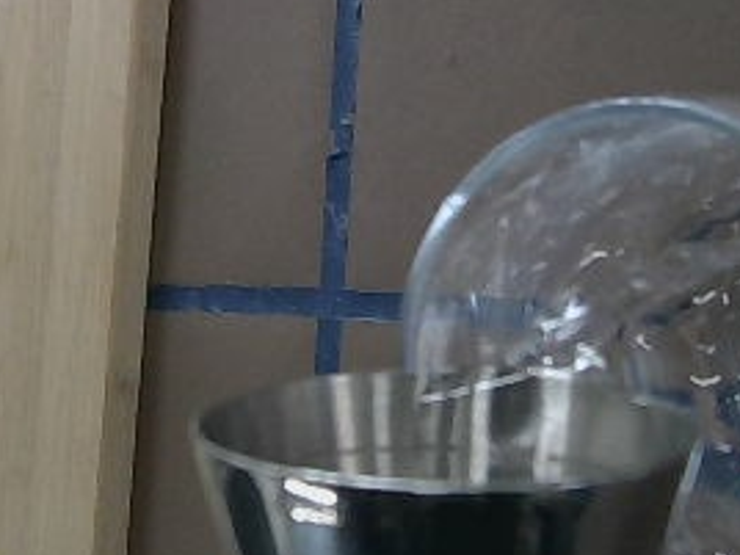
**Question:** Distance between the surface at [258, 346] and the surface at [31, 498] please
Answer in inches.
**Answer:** 4.4 in

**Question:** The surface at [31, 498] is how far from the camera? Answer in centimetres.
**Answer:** 47.8 cm

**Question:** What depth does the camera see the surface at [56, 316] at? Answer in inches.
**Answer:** 18.7 in

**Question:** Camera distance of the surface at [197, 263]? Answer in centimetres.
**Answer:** 45.9 cm

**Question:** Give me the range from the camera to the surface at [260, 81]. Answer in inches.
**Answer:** 17.6 in

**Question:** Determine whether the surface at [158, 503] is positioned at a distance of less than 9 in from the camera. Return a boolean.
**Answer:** False

